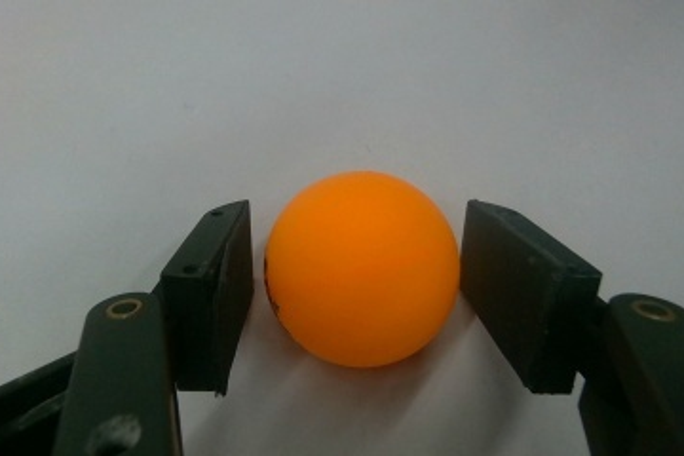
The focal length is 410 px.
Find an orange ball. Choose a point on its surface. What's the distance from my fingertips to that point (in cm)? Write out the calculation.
Where the fingertips would meet: pixel (352, 235), depth ≈ 11.2 cm
Orange ball: pixel (363, 265), depth ≈ 6.5 cm
Ahead = object depth − fingertip depth = 6.5 − 11.2 = -4.7 cm
Right of the fingertips ≈ -0.2 cm
Down from the fingertips ≈ 0.4 cm
Distance = √(ahead² + right² + down²) = √((-4.7)² + (-0.2)² + 0.4²) = 4.7 cm
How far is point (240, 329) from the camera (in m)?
0.083
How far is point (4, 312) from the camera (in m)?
0.104
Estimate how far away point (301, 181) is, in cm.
12.3
